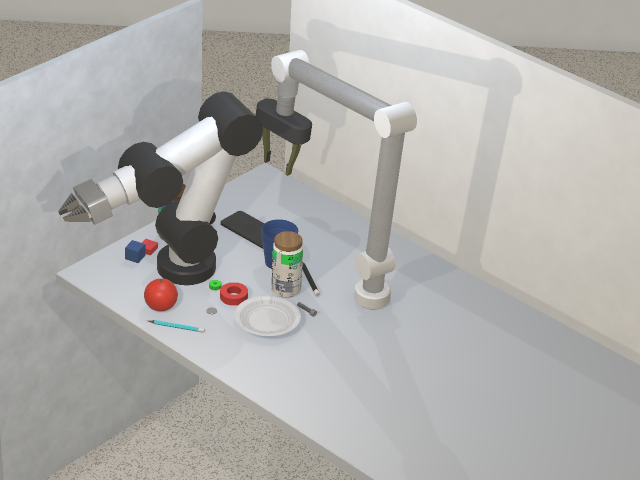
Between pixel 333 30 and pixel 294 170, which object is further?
pixel 294 170

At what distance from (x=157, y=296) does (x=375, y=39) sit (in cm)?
79.3

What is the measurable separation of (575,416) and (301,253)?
698 mm

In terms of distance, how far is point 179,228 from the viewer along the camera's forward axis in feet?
12.546

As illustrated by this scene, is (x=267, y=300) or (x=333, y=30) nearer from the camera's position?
(x=267, y=300)

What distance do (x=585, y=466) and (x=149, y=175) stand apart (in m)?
1.080

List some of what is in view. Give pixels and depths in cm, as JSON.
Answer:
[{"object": "plate", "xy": [267, 315], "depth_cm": 380.5}, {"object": "block", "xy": [135, 251], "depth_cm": 393.1}]

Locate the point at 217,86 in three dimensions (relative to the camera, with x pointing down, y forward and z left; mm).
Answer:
(-559, 6337, 373)

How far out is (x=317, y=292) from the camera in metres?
3.870

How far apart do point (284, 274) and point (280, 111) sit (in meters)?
0.402

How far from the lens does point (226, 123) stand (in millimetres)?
3716

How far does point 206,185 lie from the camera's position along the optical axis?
379.8 centimetres

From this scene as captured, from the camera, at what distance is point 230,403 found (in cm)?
488.4

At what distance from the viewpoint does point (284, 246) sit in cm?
378.7

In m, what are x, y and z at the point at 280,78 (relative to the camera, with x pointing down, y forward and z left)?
(-0.364, 3.918, 0.089)

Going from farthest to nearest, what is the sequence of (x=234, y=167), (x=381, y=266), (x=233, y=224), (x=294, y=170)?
(x=234, y=167)
(x=294, y=170)
(x=233, y=224)
(x=381, y=266)

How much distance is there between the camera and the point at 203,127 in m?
3.736

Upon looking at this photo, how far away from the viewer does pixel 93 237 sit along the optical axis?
14.197 ft
